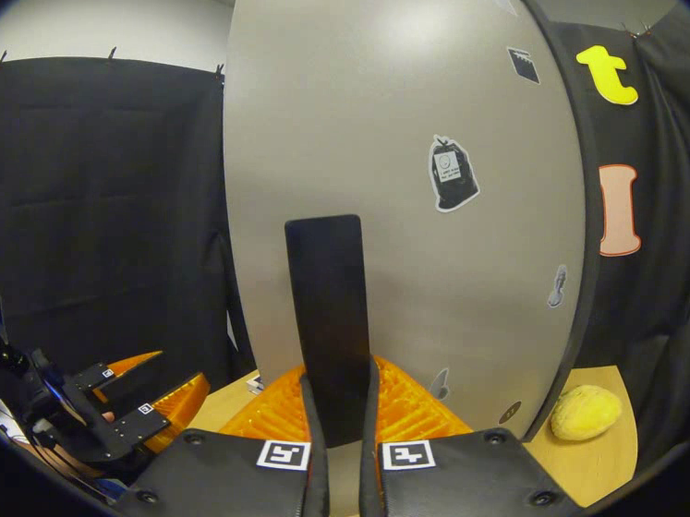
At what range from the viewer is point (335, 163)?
13.5 centimetres

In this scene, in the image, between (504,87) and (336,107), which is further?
(504,87)

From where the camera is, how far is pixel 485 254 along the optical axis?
0.545 feet

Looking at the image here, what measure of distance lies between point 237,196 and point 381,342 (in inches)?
4.53

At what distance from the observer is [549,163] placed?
0.175m

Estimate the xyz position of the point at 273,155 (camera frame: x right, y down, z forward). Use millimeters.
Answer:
(-33, -54, 125)

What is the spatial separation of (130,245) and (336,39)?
0.789 meters

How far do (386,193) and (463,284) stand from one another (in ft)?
0.254

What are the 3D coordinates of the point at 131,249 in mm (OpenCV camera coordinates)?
(-583, -13, 650)

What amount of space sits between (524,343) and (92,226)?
0.900 meters

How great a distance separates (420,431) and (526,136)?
21.3cm

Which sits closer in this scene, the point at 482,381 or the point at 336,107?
the point at 336,107

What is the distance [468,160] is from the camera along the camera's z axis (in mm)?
153

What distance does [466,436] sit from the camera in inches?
2.72

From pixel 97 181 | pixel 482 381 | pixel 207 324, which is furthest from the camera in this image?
pixel 207 324

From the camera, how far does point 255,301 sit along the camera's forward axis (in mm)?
133

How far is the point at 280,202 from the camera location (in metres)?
0.130

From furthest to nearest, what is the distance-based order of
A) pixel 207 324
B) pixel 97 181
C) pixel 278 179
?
1. pixel 207 324
2. pixel 97 181
3. pixel 278 179

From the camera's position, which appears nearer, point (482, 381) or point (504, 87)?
point (504, 87)

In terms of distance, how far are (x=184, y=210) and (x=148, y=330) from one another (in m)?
0.422

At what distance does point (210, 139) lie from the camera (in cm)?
73.6

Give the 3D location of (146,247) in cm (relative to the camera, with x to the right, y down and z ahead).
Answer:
(-54.9, -2.1, 67.9)

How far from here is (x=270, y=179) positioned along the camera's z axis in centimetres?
12.6
